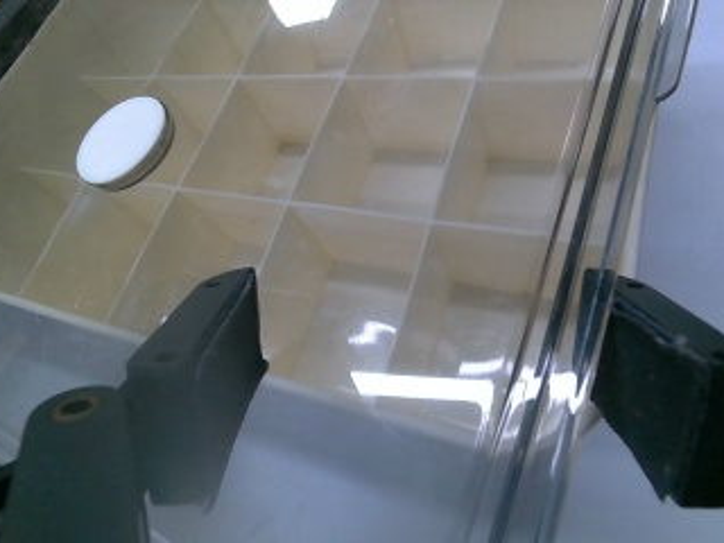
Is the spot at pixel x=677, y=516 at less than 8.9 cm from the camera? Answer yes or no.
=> no
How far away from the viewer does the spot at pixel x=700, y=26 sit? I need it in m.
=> 0.214 m
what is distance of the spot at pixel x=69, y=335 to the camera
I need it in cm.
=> 26.2 cm
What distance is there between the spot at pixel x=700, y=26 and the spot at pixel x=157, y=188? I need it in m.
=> 0.252 m
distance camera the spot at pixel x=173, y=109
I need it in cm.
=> 27.1 cm
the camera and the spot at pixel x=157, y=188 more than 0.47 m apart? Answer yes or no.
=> no
